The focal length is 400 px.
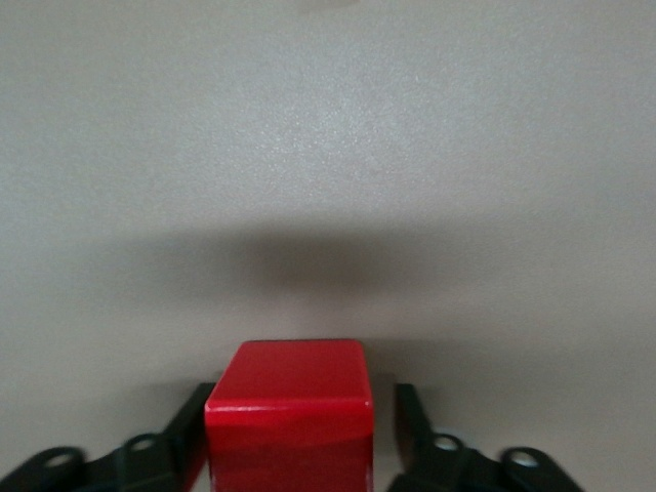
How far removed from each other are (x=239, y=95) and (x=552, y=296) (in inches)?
5.73

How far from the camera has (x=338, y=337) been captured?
16.0 cm

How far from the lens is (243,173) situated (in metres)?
0.15

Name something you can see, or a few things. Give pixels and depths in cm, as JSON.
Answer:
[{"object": "red block", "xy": [290, 409], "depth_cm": 11.2}]

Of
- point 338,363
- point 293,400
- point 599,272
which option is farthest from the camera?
point 599,272

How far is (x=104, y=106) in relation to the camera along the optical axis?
147mm

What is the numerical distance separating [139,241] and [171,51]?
0.07 metres

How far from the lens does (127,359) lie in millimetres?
160

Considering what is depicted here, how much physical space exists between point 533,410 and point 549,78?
5.23 inches

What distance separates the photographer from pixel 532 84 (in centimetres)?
14.8

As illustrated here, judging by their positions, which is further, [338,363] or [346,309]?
[346,309]

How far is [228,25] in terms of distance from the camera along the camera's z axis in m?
0.14

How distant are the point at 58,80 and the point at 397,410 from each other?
17.5cm

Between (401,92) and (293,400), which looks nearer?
(293,400)

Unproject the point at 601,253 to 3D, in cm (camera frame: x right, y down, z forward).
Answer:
(10.8, 0.1, 15.7)

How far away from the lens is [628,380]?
16.4 centimetres

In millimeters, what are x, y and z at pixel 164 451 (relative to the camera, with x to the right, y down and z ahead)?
(-46, 55, 108)

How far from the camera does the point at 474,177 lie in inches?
6.00
